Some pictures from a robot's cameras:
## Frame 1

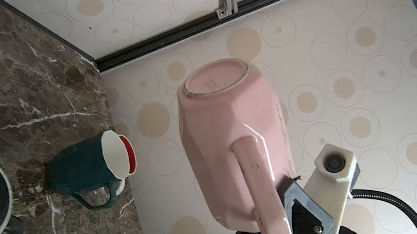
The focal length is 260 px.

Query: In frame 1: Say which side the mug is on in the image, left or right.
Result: Left
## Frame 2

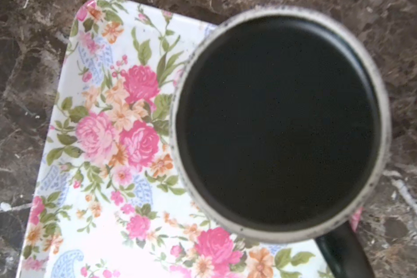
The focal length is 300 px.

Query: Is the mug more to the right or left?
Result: Right
